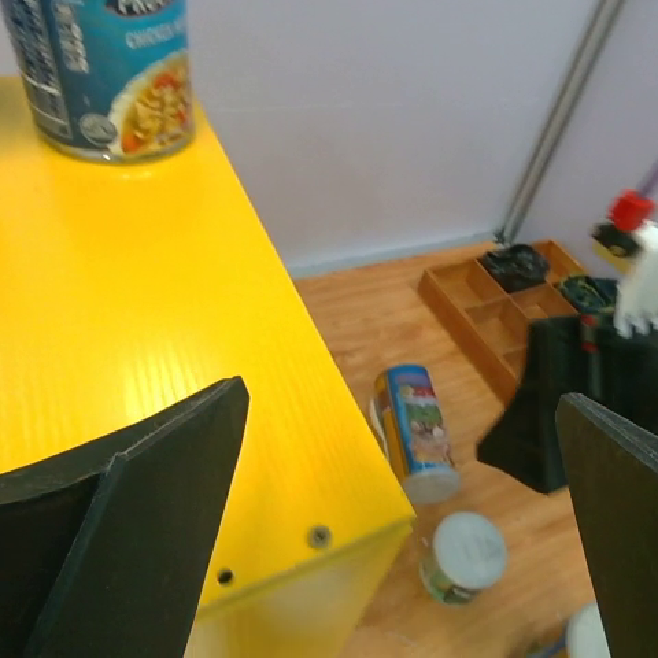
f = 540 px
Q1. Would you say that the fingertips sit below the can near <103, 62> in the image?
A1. yes

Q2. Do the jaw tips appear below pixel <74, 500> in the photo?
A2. no

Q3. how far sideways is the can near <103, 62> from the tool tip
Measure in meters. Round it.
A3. 0.15 m left

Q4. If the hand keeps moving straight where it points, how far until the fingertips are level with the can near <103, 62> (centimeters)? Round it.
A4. 18 cm

